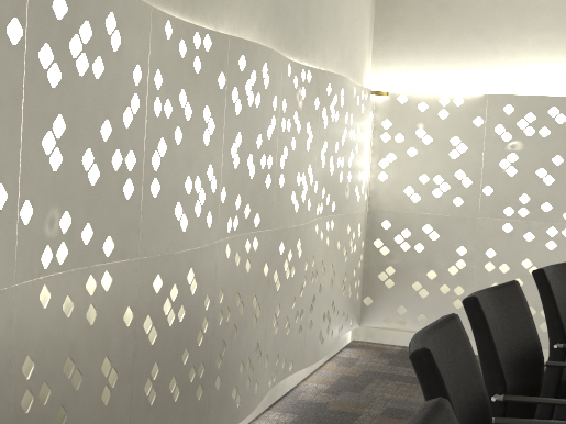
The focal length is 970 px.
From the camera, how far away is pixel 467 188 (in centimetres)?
521

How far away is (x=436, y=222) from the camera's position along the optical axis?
5.25m

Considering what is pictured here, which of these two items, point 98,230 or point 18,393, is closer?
point 18,393

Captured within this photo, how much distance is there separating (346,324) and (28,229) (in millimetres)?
3351

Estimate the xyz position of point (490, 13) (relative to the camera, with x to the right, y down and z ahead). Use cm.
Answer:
(111, -106, 528)

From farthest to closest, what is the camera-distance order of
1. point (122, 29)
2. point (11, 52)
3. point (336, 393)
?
point (336, 393) > point (122, 29) > point (11, 52)

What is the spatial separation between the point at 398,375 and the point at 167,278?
92.2 inches

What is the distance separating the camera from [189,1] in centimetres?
287

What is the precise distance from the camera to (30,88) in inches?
76.4

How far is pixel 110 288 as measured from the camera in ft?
7.86

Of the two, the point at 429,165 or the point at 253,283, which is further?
the point at 429,165

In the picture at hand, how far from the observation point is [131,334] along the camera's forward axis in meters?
2.51

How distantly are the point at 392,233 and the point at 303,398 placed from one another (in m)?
1.41

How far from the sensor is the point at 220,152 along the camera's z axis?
9.99 feet

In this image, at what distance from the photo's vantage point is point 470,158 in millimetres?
5204

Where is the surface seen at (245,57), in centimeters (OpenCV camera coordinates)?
(-12, -50, 317)

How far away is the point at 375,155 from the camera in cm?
534

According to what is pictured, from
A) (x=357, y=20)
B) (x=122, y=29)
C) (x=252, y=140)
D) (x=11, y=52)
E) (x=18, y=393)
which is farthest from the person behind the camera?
(x=357, y=20)

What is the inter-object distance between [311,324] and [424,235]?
3.28 ft

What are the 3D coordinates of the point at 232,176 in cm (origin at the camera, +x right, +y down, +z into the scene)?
(-17, -12, 319)

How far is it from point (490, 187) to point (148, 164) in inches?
124

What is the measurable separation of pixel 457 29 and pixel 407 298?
4.87 ft

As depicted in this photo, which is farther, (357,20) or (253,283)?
(357,20)
